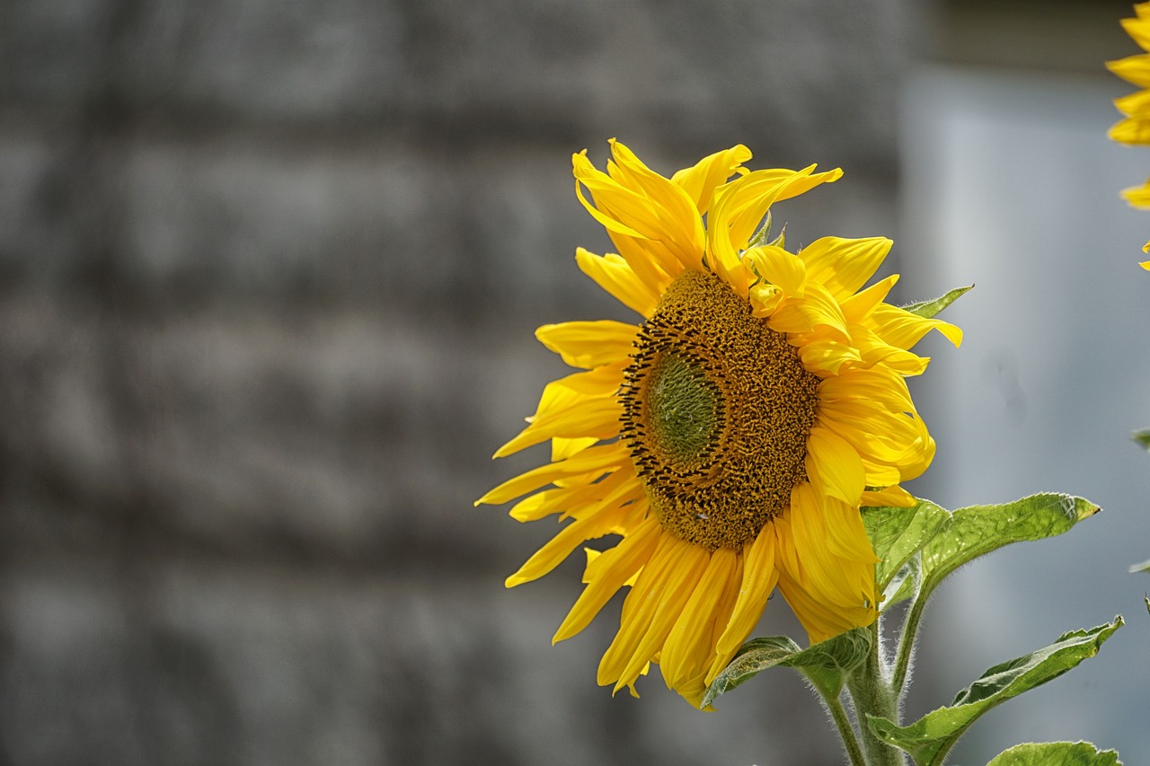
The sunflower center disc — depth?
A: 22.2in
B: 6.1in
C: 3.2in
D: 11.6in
A
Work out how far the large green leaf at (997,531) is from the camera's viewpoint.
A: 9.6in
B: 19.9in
B
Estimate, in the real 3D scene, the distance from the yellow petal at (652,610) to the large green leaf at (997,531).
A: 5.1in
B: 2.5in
A
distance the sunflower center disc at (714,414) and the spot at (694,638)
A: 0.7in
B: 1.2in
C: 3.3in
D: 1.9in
C
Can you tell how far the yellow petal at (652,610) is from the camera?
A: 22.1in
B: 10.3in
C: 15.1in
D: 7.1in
A
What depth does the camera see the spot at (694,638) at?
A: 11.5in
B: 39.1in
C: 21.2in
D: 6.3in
C
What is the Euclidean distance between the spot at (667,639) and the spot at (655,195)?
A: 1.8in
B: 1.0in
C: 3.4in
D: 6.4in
D
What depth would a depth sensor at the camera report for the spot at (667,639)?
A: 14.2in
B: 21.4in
B
